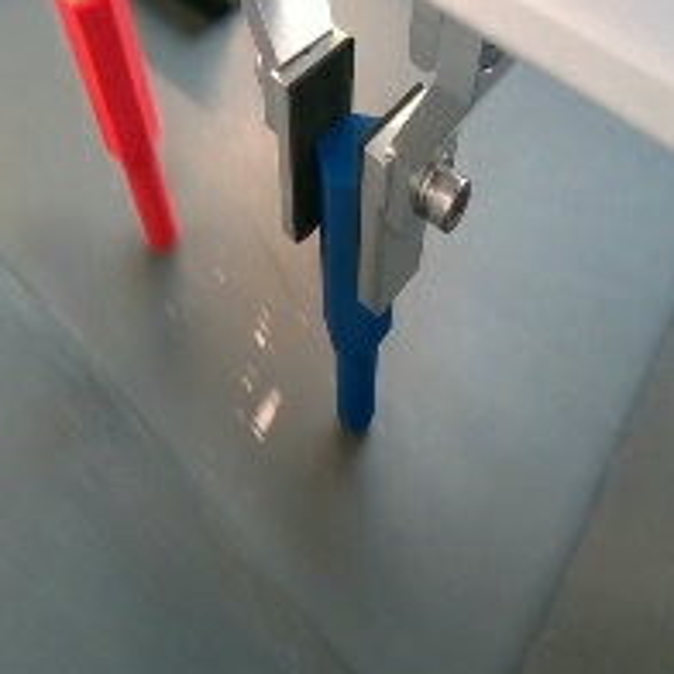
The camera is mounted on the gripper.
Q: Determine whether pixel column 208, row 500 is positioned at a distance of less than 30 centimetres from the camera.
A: Yes.
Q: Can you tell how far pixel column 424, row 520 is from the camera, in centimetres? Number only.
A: 20.4
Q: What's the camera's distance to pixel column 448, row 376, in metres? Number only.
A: 0.229
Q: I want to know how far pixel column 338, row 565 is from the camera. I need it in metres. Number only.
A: 0.197
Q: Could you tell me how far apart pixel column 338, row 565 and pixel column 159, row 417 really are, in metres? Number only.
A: 0.087
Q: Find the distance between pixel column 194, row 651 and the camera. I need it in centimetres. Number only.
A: 15.2
